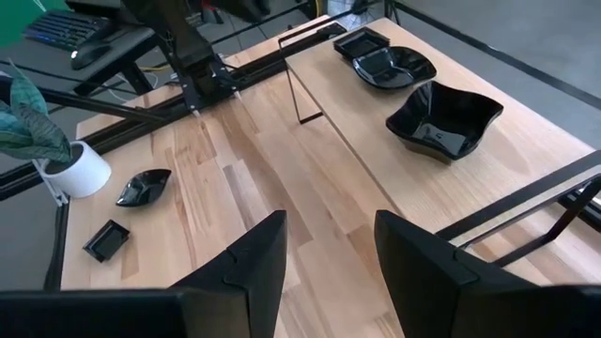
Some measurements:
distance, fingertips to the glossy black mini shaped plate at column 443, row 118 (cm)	28.5
